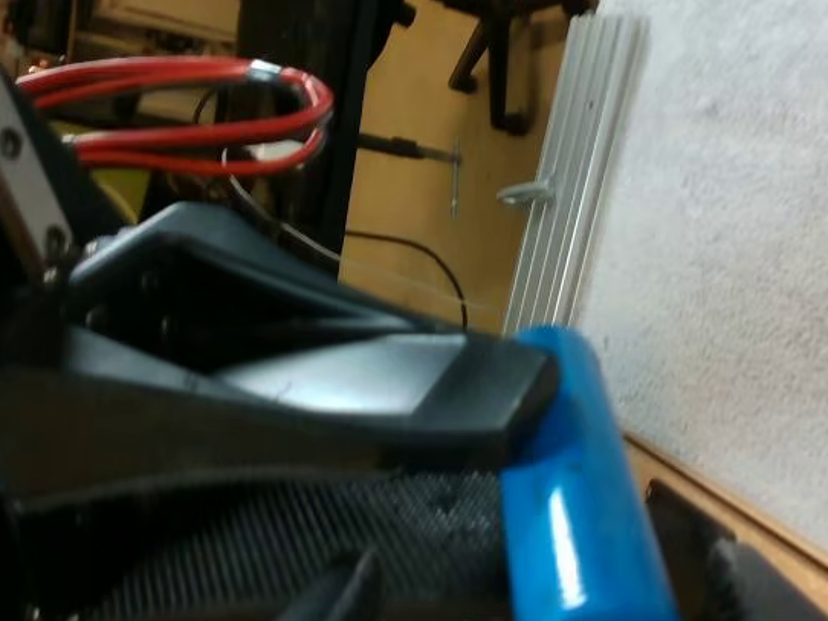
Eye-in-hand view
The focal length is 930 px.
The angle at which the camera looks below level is 22°.
